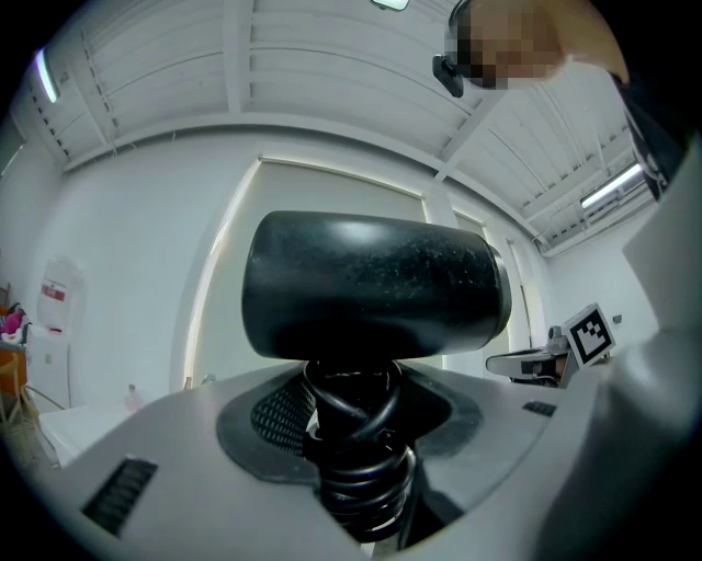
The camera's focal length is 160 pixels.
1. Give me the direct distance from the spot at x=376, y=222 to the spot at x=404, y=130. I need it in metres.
1.884
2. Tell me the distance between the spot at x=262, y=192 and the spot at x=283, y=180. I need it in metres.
0.211
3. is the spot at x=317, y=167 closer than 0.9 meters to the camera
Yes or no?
No.
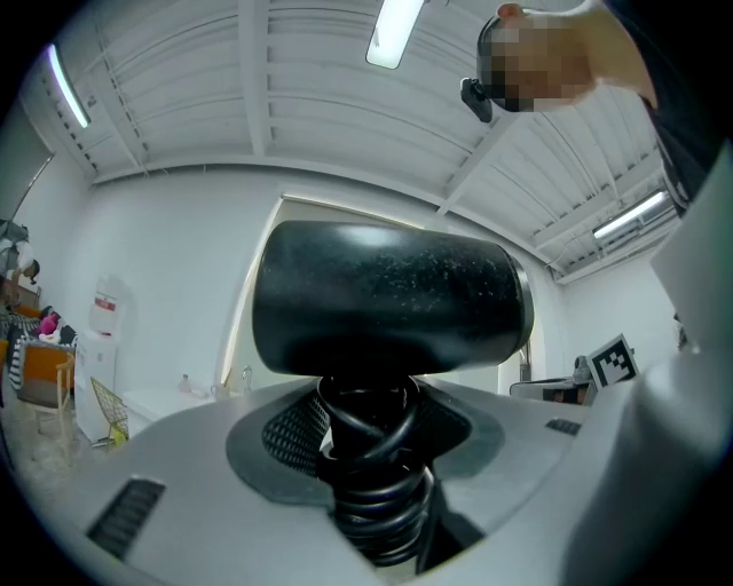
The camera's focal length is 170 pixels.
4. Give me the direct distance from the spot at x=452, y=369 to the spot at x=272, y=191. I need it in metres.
1.917
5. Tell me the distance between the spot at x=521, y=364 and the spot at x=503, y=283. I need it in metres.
2.847
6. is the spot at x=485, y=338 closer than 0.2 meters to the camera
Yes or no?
Yes.
